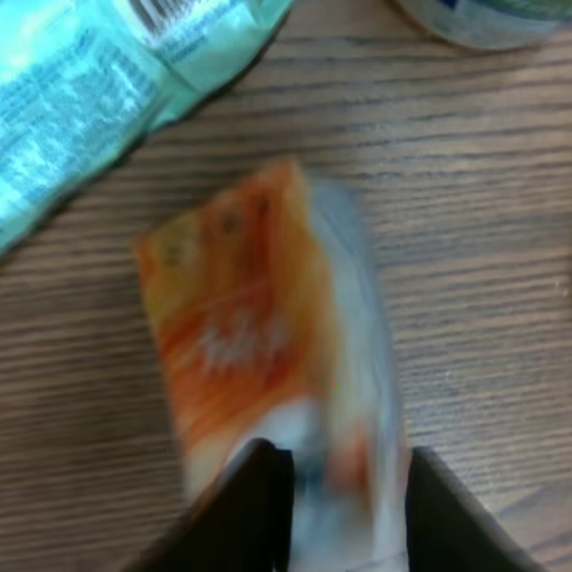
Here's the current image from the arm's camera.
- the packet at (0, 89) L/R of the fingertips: Left.
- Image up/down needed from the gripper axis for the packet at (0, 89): Up.
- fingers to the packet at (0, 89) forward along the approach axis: 4.9 centimetres.
